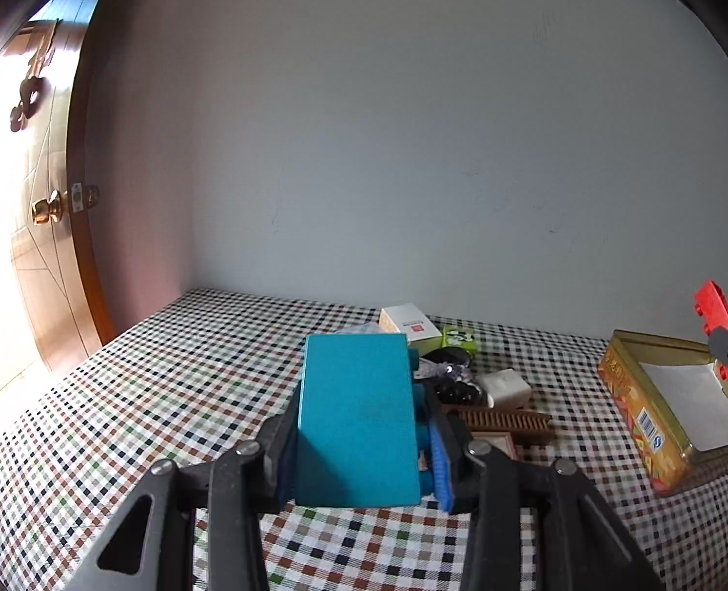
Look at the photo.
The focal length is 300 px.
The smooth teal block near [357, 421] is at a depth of 8.6 cm.
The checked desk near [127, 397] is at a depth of 21.0 cm.
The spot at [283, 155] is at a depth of 36.0 cm.
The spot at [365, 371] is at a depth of 9.7 cm.
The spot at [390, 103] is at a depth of 30.3 cm.
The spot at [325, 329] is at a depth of 35.0 cm.
